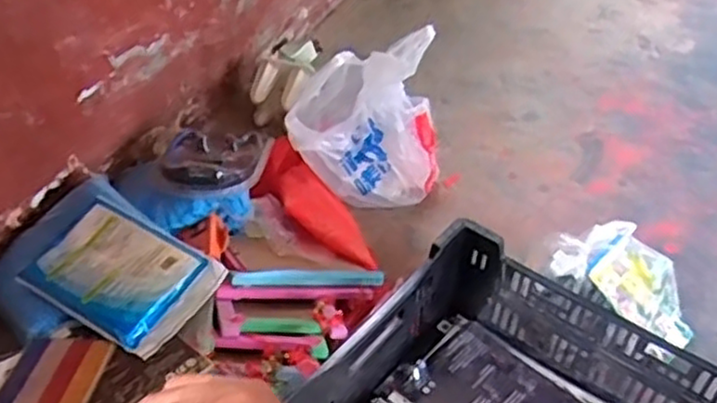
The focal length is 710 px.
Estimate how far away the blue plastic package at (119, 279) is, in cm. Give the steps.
Edges: (51, 234), (189, 319)
Actual size ≈ 19.9 cm
Size in the image = √((189 − 51)² + (319 − 234)²) = 162 px
Distance = focal length × actual size ÷ size in the image = 710 × 19.9 ÷ 162 = 87.2 cm
